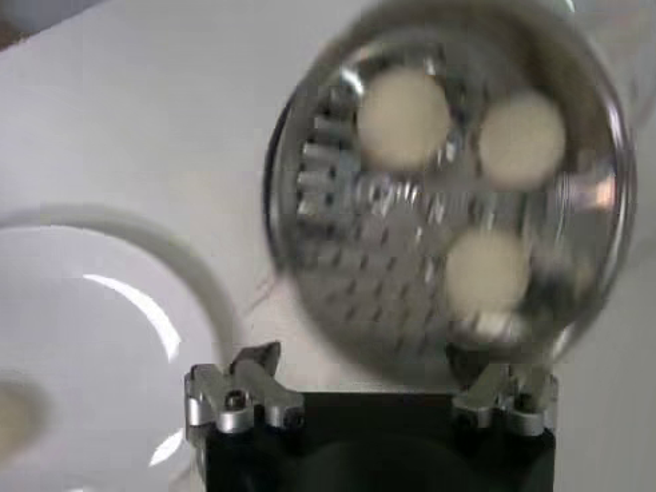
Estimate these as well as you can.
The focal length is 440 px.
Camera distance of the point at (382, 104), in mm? 352 millimetres
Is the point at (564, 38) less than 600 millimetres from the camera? yes
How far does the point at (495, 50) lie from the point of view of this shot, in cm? 35.4 centimetres
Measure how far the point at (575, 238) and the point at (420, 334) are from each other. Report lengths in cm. 15.8 centimetres
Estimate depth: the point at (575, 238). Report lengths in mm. 369 millimetres
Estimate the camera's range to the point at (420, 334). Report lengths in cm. 38.3 centimetres
